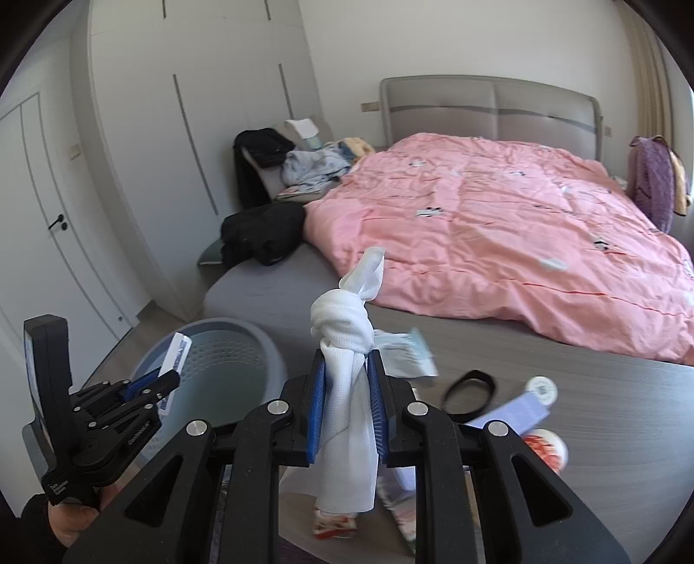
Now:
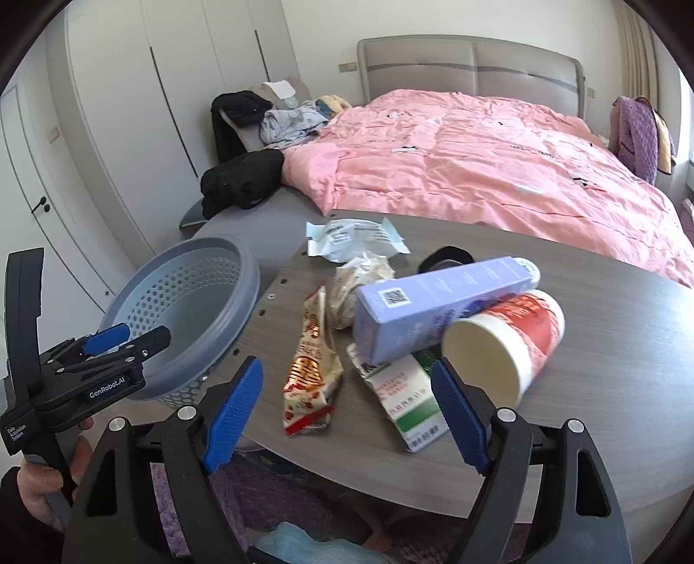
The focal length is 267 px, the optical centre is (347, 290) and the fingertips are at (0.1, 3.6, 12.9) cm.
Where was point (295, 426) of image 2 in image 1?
[324, 534]
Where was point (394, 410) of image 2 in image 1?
[409, 533]
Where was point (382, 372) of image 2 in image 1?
[403, 503]
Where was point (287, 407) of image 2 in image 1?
[318, 522]
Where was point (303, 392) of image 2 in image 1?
[334, 515]
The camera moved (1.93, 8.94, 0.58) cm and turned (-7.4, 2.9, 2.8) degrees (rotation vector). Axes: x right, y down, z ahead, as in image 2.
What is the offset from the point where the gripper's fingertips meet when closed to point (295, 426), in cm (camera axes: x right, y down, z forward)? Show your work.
In image 1: (324, 534)
Lens distortion: too large to triangulate
Estimated depth ≈ 17.4 cm
Right of the camera ≈ -3.8 cm
Down from the camera ≈ 9.9 cm
From the fingertips = (right, down, depth) - fingertips = (-3.8, 9.9, 17.4) - (0.1, 3.6, 12.9) = (-3.9, 6.3, 4.5) cm
Between the fingers? no
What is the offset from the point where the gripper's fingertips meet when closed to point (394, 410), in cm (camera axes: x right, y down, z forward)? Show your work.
In image 1: (409, 533)
Lens distortion: too large to triangulate
Estimated depth ≈ 15.5 cm
Right of the camera ≈ 2.9 cm
Down from the camera ≈ 7.6 cm
From the fingertips = (right, down, depth) - fingertips = (2.9, 7.6, 15.5) - (0.1, 3.6, 12.9) = (2.8, 4.0, 2.6) cm
Between the fingers? no
